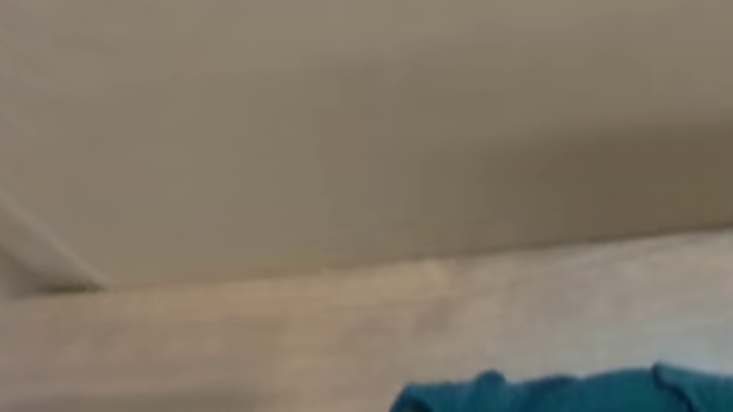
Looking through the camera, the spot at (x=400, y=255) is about 71.0 cm away.
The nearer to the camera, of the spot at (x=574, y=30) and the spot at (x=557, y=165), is the spot at (x=574, y=30).
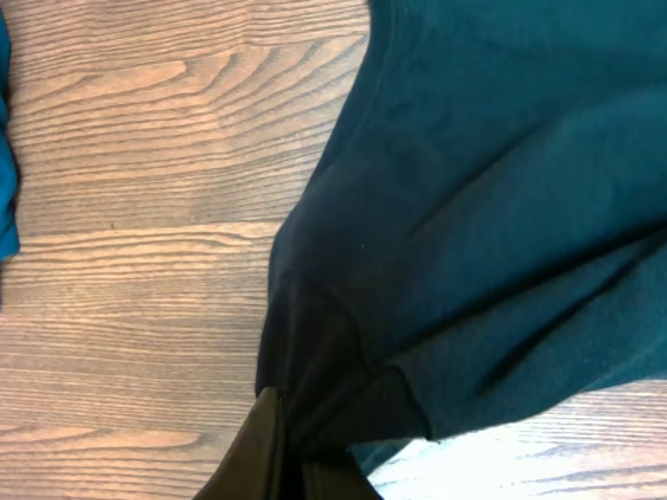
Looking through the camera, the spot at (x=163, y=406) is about 34.4 cm away.
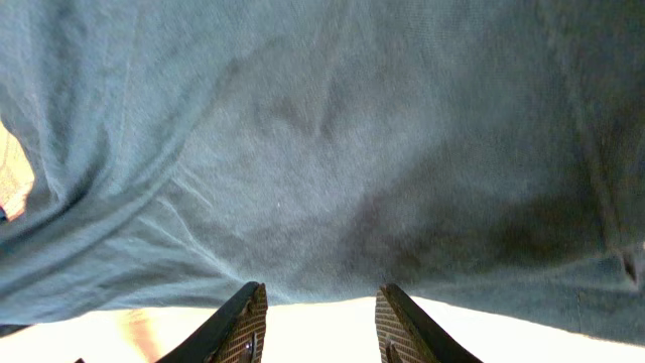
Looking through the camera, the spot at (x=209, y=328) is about 6.5 cm away.
